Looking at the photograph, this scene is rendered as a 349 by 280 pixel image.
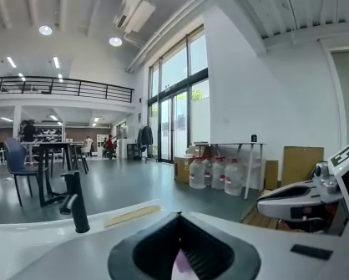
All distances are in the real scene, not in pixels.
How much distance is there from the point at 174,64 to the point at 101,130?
537.1cm

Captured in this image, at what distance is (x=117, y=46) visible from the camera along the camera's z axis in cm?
491.3

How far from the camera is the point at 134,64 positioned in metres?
5.342

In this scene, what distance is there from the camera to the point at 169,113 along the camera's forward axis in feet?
14.100

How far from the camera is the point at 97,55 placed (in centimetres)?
490.1

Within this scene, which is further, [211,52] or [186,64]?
[186,64]

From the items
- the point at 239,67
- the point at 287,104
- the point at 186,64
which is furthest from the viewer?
the point at 186,64

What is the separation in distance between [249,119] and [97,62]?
6657 millimetres

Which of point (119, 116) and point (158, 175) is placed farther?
point (119, 116)

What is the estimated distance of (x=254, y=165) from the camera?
5.067 ft

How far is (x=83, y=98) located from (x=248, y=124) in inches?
233.02

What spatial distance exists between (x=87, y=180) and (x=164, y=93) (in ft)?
11.843

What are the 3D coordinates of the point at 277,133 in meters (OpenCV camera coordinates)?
(1.618, -0.127, 1.656)

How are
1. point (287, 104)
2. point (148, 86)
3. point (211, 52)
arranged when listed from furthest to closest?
point (148, 86)
point (211, 52)
point (287, 104)

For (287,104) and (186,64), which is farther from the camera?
(186,64)

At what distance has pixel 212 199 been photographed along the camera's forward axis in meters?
1.537

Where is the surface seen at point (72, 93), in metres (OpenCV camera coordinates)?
(-4.400, -2.086, 4.438)

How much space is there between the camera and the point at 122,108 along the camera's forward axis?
560.6 cm

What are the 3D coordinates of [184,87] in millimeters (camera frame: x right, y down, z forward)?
(313, -1599, 3675)

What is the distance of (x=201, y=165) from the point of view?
2.022 m

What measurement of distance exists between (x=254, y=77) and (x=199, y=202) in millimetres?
2263

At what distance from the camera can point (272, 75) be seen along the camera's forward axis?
5.489ft

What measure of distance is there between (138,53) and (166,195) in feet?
18.228
